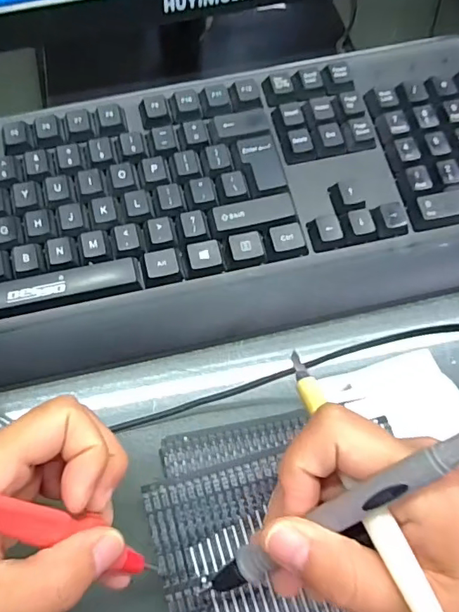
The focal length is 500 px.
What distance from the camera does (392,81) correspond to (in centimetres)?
31.9

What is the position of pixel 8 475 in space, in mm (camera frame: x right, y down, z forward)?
(-81, 60, 173)

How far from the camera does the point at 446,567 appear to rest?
18.0 cm

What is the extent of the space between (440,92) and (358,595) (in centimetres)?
28.5

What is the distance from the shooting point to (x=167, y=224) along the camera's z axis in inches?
10.95

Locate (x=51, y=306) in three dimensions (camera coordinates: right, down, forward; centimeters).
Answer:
(-10.0, -0.1, 26.1)

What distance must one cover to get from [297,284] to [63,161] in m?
0.155

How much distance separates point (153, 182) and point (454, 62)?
0.694 ft

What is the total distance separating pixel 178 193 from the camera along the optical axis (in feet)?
0.926

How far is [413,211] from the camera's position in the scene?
0.996 feet

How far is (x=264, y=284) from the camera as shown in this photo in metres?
0.287

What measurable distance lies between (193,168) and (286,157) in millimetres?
57

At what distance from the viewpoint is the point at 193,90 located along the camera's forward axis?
0.984 ft

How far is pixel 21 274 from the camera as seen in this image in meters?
0.260

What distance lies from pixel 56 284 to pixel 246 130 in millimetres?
146

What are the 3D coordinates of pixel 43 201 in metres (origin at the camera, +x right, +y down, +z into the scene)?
(-0.110, -0.062, 0.272)

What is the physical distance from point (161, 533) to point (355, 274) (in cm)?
17.5

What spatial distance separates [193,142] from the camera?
292 mm
